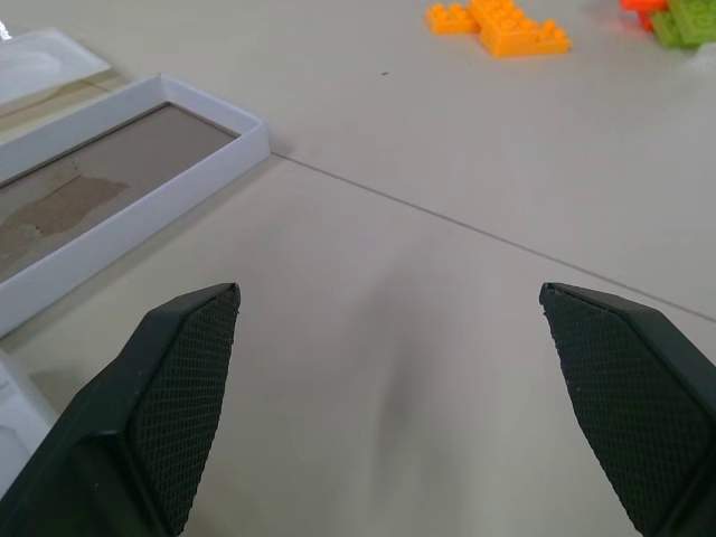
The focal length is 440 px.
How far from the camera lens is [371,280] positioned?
0.188 metres

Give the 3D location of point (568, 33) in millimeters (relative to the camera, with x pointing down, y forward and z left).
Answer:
(-187, 347, -172)

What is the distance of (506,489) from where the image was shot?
0.136 m

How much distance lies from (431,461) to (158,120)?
24.4 cm

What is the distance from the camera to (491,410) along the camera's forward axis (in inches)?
6.00

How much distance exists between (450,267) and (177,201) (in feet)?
0.430

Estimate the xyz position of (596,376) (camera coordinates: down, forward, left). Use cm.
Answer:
(2.0, 8.0, -4.5)

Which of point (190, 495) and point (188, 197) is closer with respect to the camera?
point (190, 495)

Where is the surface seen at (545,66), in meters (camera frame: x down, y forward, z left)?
(-0.144, 0.312, -0.138)

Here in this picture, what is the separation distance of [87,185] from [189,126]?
2.64 inches

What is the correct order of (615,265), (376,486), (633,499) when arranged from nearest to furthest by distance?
(633,499)
(376,486)
(615,265)

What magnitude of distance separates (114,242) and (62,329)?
4.2 centimetres

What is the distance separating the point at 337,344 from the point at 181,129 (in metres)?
0.173

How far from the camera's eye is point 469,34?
34.4 centimetres

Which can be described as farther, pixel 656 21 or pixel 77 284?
pixel 656 21

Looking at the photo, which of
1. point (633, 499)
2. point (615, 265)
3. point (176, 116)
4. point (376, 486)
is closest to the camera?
point (633, 499)

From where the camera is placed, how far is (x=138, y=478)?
0.058m

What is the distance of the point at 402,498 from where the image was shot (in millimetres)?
135

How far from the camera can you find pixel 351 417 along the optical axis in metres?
0.150

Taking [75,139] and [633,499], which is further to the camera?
[75,139]

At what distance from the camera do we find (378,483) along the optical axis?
0.451 feet

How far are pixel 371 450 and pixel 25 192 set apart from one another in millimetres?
215

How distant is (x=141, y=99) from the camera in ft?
0.867
